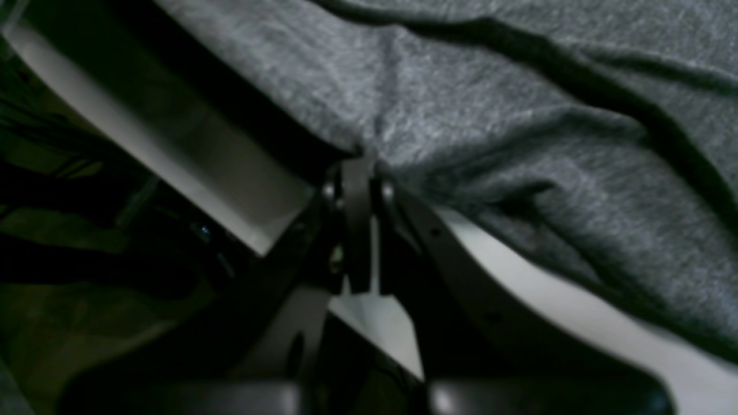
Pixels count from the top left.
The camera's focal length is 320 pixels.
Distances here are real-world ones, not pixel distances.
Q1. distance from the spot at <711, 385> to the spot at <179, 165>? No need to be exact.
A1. 0.31 meters

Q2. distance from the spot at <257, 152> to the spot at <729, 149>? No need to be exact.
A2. 0.25 meters

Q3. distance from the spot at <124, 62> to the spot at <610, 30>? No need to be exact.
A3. 0.32 meters

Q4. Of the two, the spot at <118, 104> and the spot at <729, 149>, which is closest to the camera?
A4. the spot at <729, 149>

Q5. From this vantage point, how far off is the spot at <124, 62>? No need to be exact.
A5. 0.23 meters

